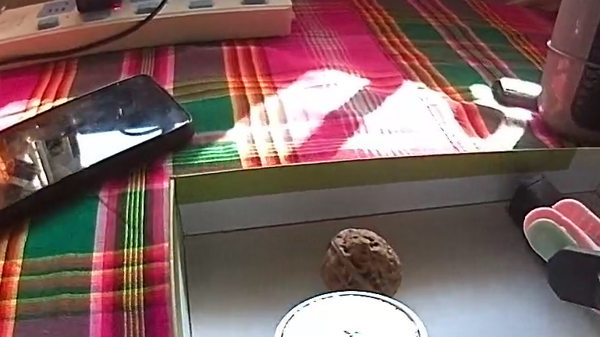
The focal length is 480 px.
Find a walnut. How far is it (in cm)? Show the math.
Location: (358, 259)
Opposite edges: (325, 257), (400, 265)
Apparent span = √((400 - 325)² + (265 - 257)²) = 75 px
True span ≈ 2.9 cm
Depth = focal length · true span / apparent span = 480 · 2.9 / 75 = 18.6 cm
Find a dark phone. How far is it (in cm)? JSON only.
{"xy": [120, 125], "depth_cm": 23.9}
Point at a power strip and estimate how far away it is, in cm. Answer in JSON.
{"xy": [246, 9], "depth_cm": 33.2}
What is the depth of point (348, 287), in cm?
18.0
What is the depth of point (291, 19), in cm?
34.9
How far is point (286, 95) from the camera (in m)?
0.293
